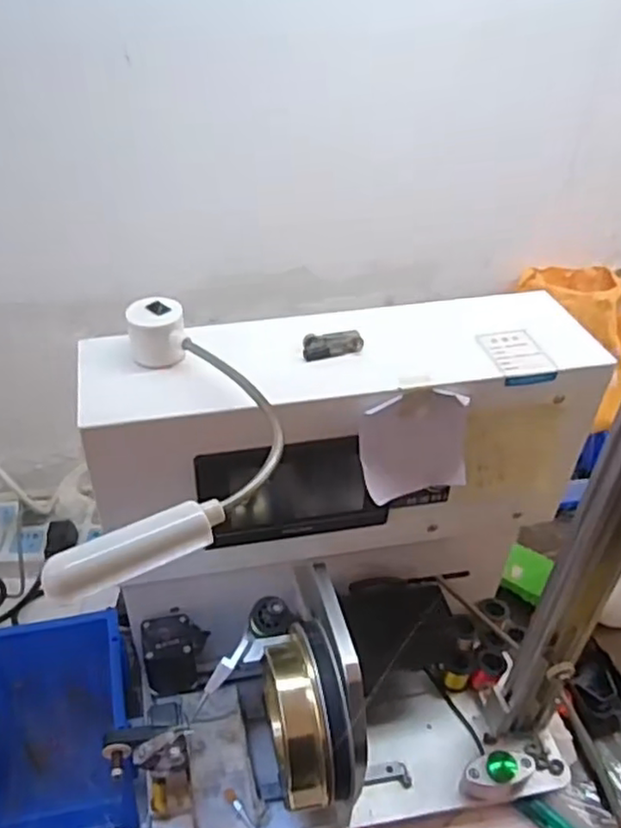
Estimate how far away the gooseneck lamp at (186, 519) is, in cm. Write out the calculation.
Edges: (161, 296), (61, 602)
Physical size ≈ 17.7 cm
Size in the image = √((161 - 61)² + (602 - 296)²) = 322 px
Focal length ≈ 680 px
Depth = focal length · physical size / size in the image = 680 · 17.7 / 322 = 37.4 cm
